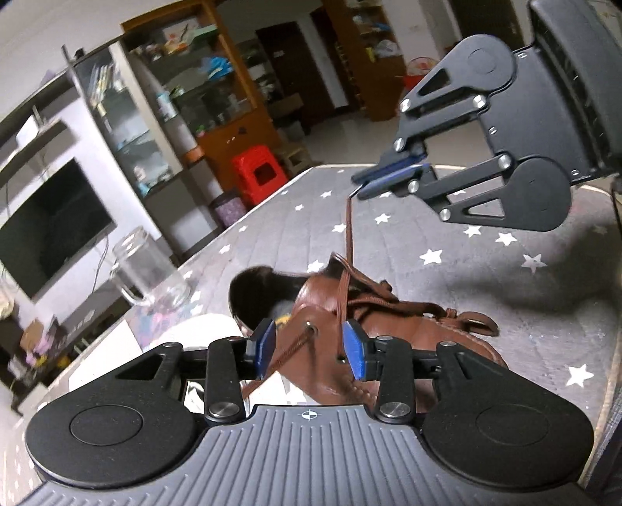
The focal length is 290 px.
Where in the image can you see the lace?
(347, 234)

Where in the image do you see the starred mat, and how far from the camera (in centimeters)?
(486, 249), 29.1 centimeters

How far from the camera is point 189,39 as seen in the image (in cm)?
189.4

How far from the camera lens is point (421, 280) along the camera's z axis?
0.982 ft

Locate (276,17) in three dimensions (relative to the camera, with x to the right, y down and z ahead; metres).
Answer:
(-0.531, -3.781, 3.445)

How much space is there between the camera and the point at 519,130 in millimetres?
120

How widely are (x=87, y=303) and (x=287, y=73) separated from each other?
14.404 ft

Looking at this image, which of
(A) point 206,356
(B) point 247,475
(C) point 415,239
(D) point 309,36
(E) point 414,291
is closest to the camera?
(B) point 247,475

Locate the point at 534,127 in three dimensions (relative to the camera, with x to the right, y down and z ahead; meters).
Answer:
(0.124, -0.071, 0.113)

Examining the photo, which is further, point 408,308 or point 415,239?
point 415,239

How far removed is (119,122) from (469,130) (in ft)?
9.616

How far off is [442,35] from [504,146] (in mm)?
4275

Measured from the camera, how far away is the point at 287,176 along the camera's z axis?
2410 millimetres

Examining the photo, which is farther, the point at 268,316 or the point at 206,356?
the point at 268,316

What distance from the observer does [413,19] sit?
2.667m

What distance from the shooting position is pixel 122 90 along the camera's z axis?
4.642ft

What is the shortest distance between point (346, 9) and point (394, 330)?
3.928 meters

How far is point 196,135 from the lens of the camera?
2162mm

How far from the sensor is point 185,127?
1987 mm
